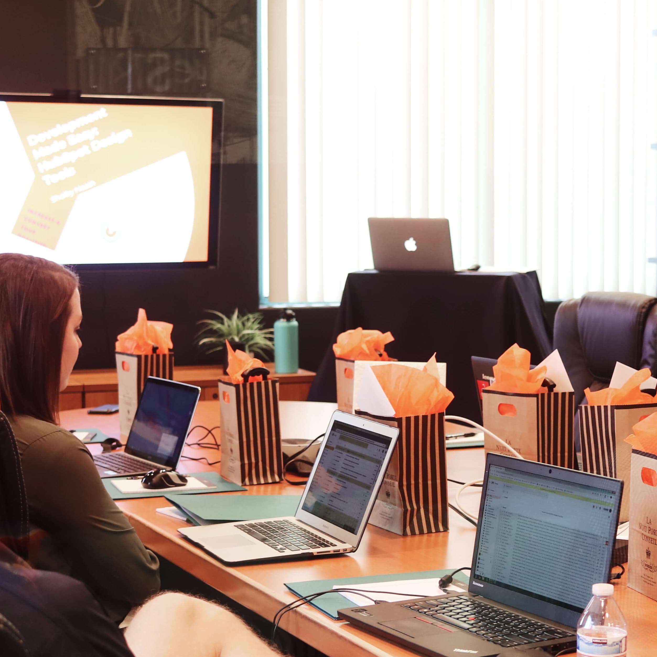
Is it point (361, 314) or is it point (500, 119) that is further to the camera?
point (500, 119)

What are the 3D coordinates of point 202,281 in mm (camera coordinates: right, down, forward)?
(-635, -237, 5460)

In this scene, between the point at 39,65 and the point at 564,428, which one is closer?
the point at 564,428

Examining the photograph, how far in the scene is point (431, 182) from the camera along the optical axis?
19.6ft

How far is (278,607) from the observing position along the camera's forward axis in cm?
178

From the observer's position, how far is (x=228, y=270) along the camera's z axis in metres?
5.51

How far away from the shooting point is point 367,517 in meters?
2.06

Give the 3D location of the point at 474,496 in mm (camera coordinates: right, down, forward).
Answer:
(328, 377, 2427)

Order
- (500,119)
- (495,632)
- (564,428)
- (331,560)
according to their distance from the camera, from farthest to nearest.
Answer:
(500,119) → (564,428) → (331,560) → (495,632)

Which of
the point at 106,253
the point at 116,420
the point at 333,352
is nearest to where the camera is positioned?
the point at 116,420

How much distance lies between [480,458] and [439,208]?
129 inches

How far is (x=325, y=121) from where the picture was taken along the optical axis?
5.67m

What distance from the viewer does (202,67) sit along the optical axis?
5.34 meters

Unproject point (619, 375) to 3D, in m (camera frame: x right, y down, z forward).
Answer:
(0.63, 0.10, 2.37)

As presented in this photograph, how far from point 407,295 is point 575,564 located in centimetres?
328

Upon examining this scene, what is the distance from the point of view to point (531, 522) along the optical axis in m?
1.71

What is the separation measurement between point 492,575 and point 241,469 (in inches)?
39.3

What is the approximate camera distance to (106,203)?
5049mm

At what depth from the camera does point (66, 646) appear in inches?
38.2

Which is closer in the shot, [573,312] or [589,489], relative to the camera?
[589,489]

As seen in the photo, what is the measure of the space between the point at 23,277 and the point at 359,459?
0.75 metres

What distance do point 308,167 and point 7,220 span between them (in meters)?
1.60

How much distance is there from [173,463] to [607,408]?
1120 millimetres
